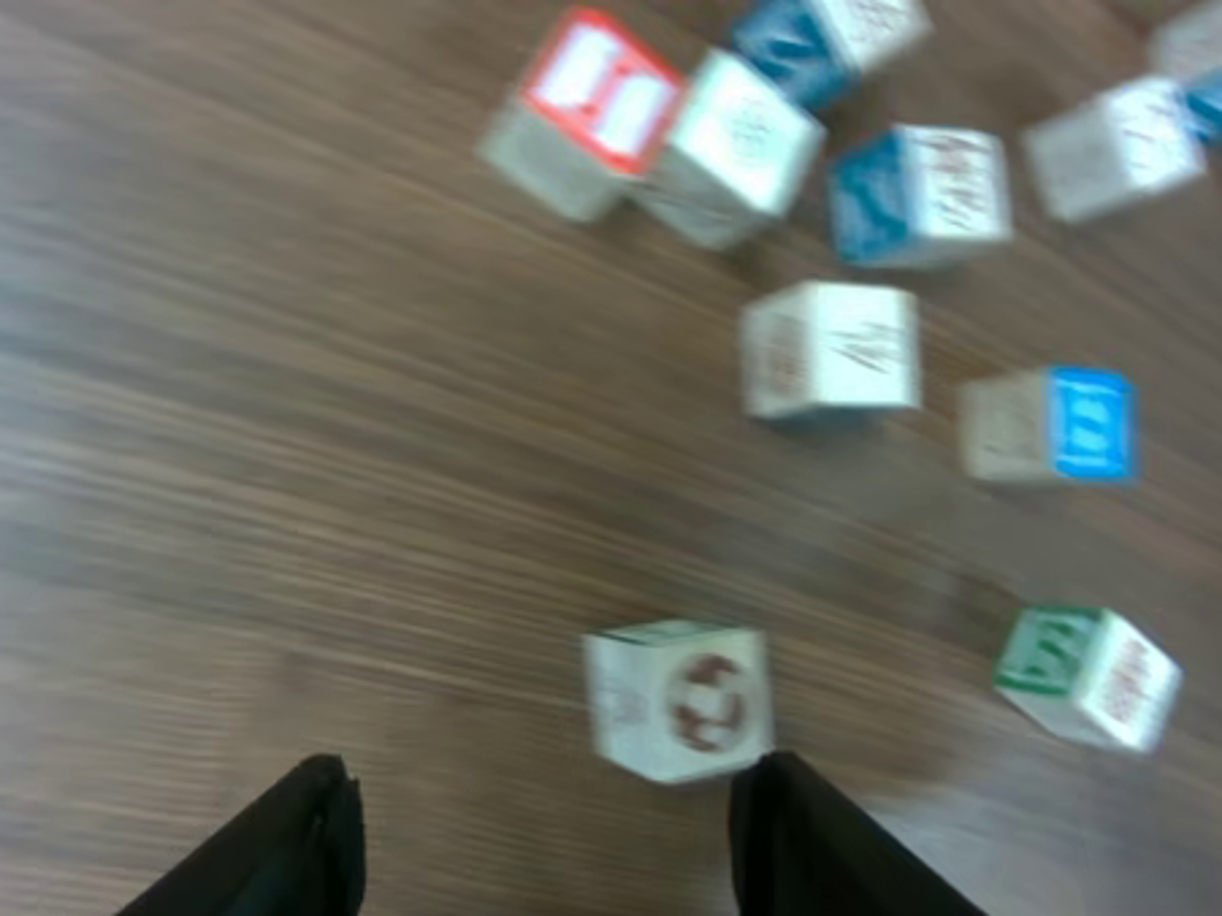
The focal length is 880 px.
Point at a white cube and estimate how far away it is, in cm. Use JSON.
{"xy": [1114, 153], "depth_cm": 26.1}
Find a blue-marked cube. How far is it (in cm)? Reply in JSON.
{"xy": [1049, 418], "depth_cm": 24.1}
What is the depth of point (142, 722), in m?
0.180
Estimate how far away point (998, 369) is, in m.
0.274
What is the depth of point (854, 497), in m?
0.250
